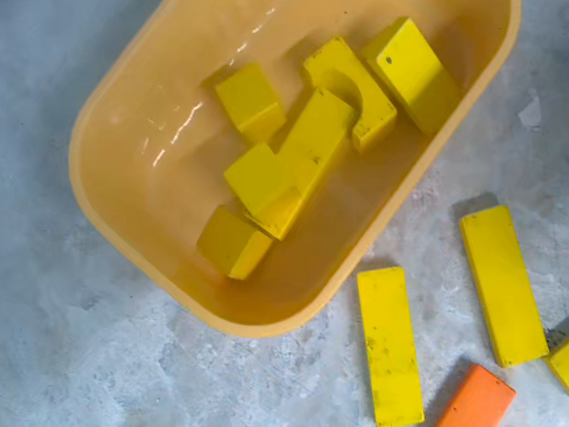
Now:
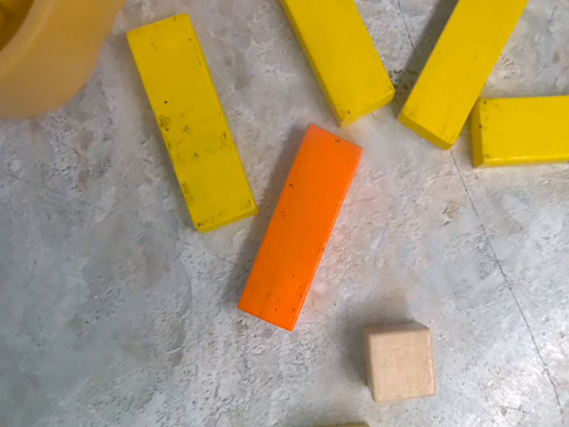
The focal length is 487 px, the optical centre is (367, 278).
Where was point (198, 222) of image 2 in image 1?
[380, 421]
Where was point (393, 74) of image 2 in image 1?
[548, 333]
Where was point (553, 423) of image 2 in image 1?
out of view
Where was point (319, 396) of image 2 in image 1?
out of view
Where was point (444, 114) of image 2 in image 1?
out of view
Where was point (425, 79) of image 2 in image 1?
out of view
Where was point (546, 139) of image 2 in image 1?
out of view
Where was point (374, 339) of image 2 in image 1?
out of view
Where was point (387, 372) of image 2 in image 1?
out of view
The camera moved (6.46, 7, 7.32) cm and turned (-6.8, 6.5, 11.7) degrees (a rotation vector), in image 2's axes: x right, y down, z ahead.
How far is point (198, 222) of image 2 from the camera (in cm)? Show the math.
Same point in image 1: (380, 421)
Lens distortion: small, but non-square pixels can throw off triangulation
Depth by eye ≈ 22.4 cm
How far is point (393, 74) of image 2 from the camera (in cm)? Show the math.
Same point in image 1: (548, 333)
Lens distortion: small, but non-square pixels can throw off triangulation
Depth by eye ≈ 24.4 cm
